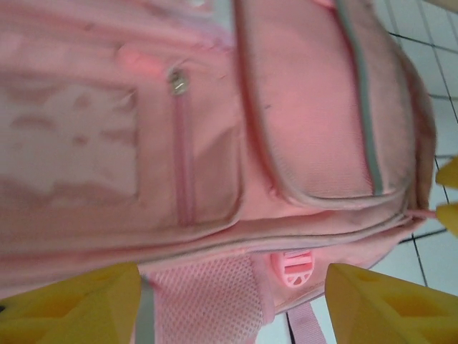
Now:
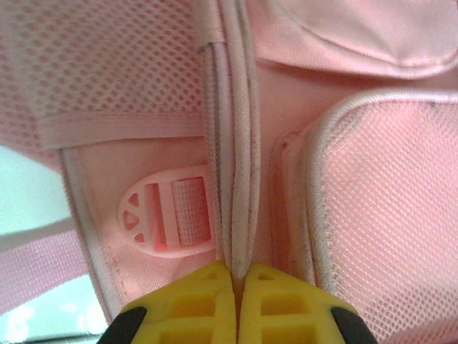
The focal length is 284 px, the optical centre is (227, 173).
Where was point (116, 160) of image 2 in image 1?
out of view
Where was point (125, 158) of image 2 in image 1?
out of view
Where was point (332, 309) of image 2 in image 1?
on the gripper
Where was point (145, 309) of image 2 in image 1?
on the gripper
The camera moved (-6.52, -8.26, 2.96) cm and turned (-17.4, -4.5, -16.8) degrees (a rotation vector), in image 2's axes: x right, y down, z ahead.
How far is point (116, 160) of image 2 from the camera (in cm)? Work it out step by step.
Same point in image 1: out of view, so can't triangulate
Depth: about 9.9 cm
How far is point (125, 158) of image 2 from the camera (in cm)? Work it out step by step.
Same point in image 1: out of view, so can't triangulate
Depth: about 10.0 cm
